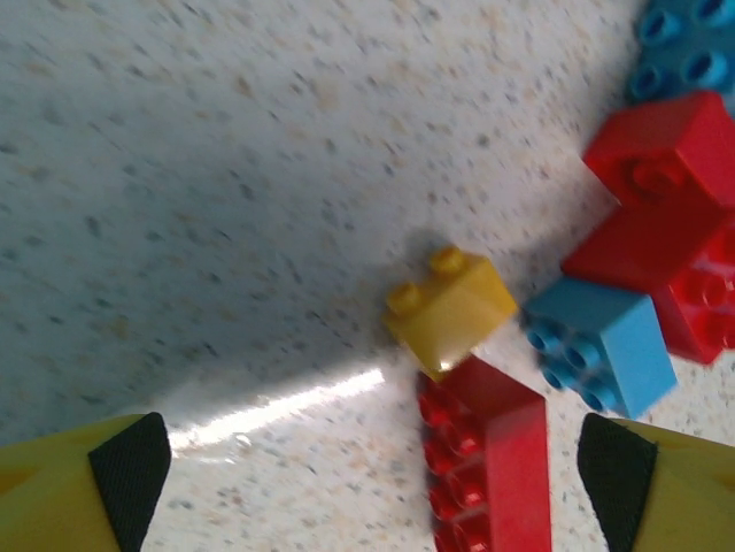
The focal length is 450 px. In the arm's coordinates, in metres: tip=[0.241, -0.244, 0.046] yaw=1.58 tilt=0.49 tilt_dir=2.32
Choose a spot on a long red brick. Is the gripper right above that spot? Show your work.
Long red brick: at (488, 459)
Going straight down, the gripper lands at: (327, 380)
Error right in the image ≈ 0.032 m
Error up in the image ≈ -0.013 m
Image right, in the arm's axes = (cos(yaw), sin(yaw)) = (cos(1.58), sin(1.58)) = (-0.009, 1.000)
Image up, in the arm's axes = (-sin(yaw), cos(yaw)) = (-1.000, -0.009)
Move = error right × image right + error up × image up = 0.032 × (-0.009, 1.000) + (-0.013) × (-1.000, -0.009) = (0.013, 0.032) m
New position = tip + move = (0.241, -0.244) + (0.013, 0.032) = (0.254, -0.212) m
Length of the move = √(0.013² + 0.032²) = 0.035 m
Lined up (within 0.02 m)? 0.035 ≥ 0.02, so no
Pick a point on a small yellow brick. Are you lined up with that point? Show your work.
Small yellow brick: at (450, 307)
Going straight down, the gripper lands at: (327, 380)
Error right in the image ≈ 0.029 m
Error up in the image ≈ 0.022 m
Image right, in the arm's axes = (cos(yaw), sin(yaw)) = (cos(1.58), sin(1.58)) = (-0.009, 1.000)
Image up, in the arm's axes = (-sin(yaw), cos(yaw)) = (-1.000, -0.009)
Move = error right × image right + error up × image up = 0.029 × (-0.009, 1.000) + 0.022 × (-1.000, -0.009) = (-0.022, 0.029) m
New position = tip + move = (0.241, -0.244) + (-0.022, 0.029) = (0.219, -0.215) m
Length of the move = √((-0.022)² + 0.029²) = 0.036 m
Lined up (within 0.02 m)? 0.036 ≥ 0.02, so no
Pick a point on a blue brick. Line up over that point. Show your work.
Blue brick: at (600, 347)
Going straight down, the gripper lands at: (327, 380)
Error right in the image ≈ 0.066 m
Error up in the image ≈ 0.011 m
Image right, in the arm's axes = (cos(yaw), sin(yaw)) = (cos(1.58), sin(1.58)) = (-0.009, 1.000)
Image up, in the arm's axes = (-sin(yaw), cos(yaw)) = (-1.000, -0.009)
Move = error right × image right + error up × image up = 0.066 × (-0.009, 1.000) + 0.011 × (-1.000, -0.009) = (-0.012, 0.066) m
New position = tip + move = (0.241, -0.244) + (-0.012, 0.066) = (0.229, -0.178) m
Length of the move = √((-0.012)² + 0.066²) = 0.067 m
Lined up before moving (within 0.02 m)? 0.067 ≥ 0.02, so no
